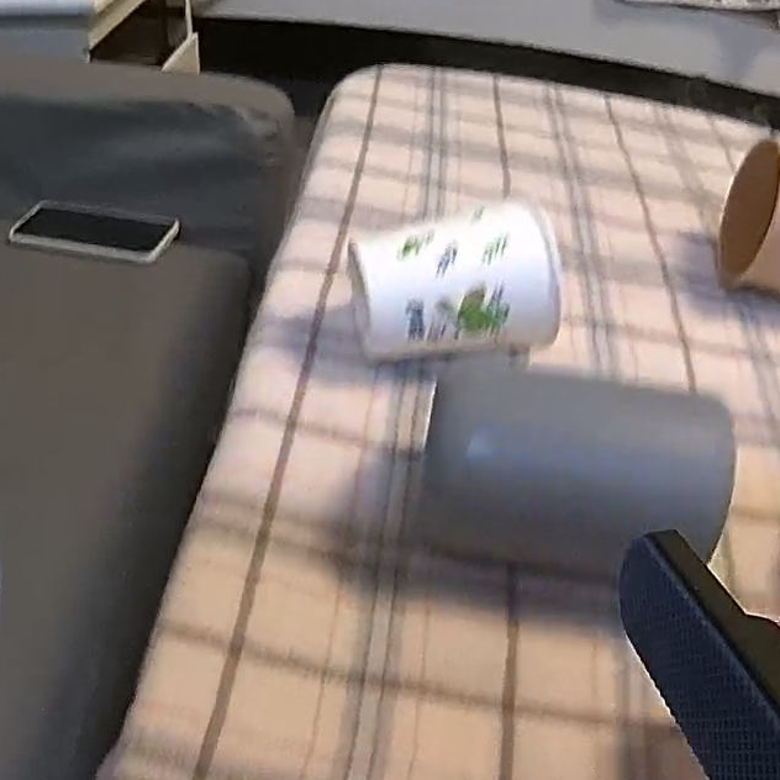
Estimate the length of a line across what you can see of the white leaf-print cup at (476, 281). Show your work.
True size ≈ 8.9 cm
Edges: (353, 296), (561, 271)
Size in the image = sqrt((561 - 353)^2 + (296 - 271)^2) = 209 px
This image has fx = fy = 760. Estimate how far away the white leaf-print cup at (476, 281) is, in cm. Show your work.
Distance = focal length * true size / size in the image = 760 * 8.9 / 209 = 32.4 cm
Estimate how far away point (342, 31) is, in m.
1.472
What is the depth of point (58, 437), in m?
0.558
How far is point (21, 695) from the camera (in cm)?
40.4
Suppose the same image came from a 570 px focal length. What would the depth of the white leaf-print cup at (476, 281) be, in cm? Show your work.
Distance = focal length * true size / size in the image = 570 * 8.9 / 209 = 24.3 cm
